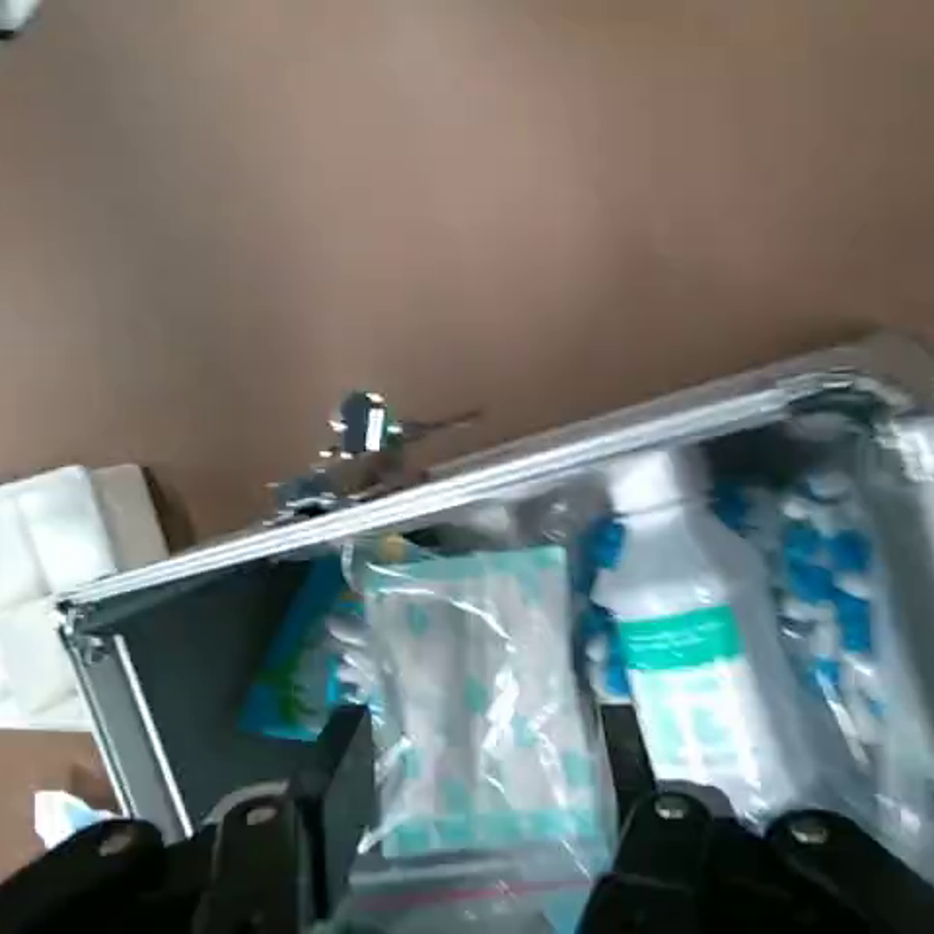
The left/right displacement of the bottle @ (678,652) relative to the tool tip is 0.047 meters to the right.
The remaining forward travel before the fingers are even with the bottle @ (678,652) is 0.042 meters.
Taken left-right from the claw, the packet @ (469,718) is located 0.010 meters to the left.
The packet @ (469,718) lies ahead of the gripper tips, along the gripper axis, by 0.070 meters.
